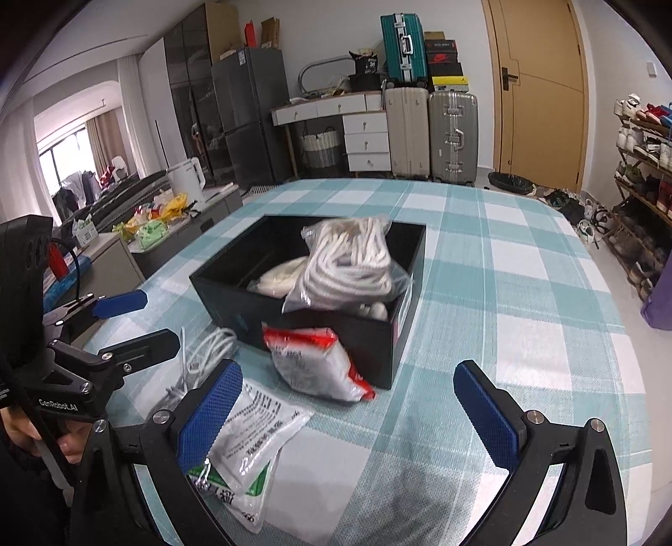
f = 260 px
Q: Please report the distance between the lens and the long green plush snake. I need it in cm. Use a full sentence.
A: No long green plush snake in view, so I can't say.
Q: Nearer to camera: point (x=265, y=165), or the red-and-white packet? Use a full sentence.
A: Depth-wise, of point (x=265, y=165) and the red-and-white packet, the nearer is the red-and-white packet.
